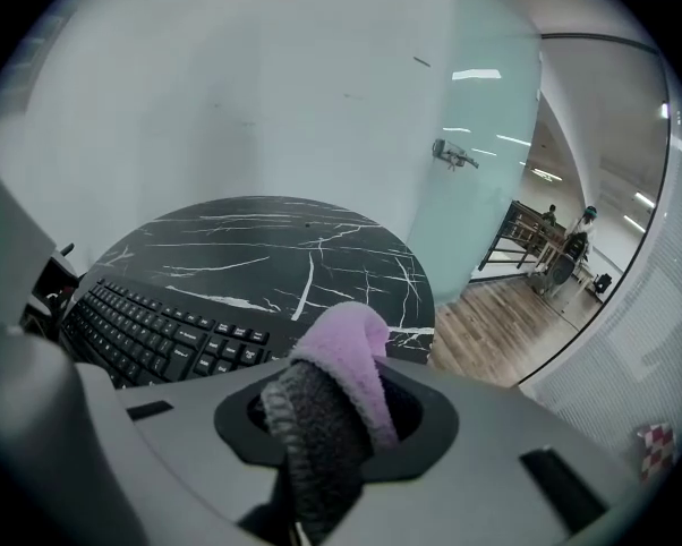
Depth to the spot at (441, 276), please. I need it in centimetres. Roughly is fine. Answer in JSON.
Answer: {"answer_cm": 101}
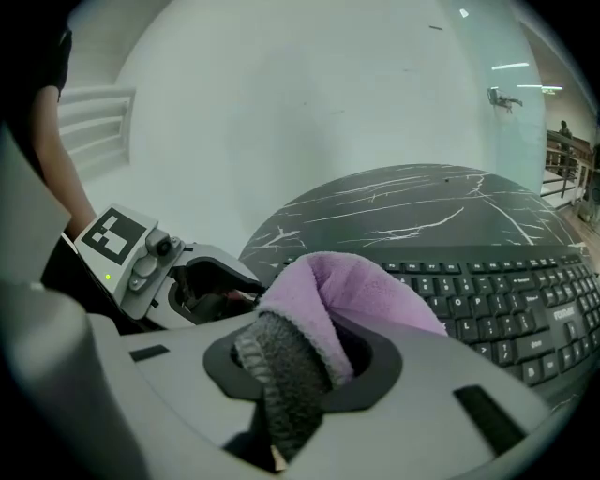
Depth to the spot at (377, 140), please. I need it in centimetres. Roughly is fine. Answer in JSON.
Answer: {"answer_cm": 48}
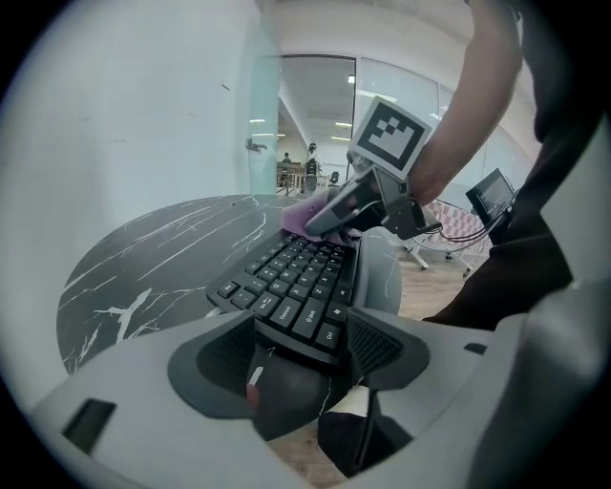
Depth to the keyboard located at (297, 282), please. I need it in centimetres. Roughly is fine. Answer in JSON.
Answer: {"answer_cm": 14}
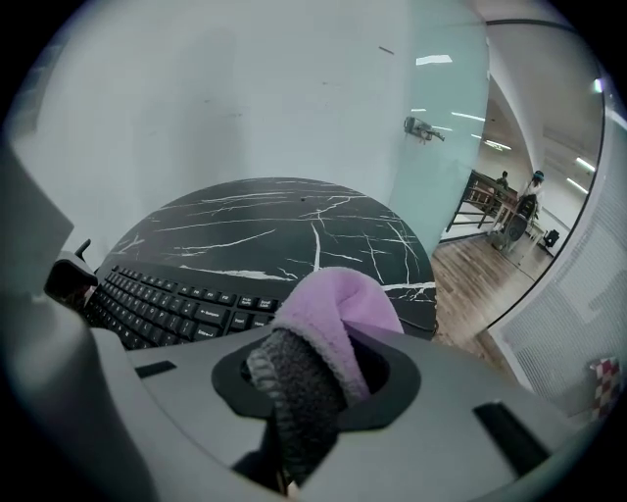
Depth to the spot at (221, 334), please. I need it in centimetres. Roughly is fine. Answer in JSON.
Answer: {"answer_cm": 11}
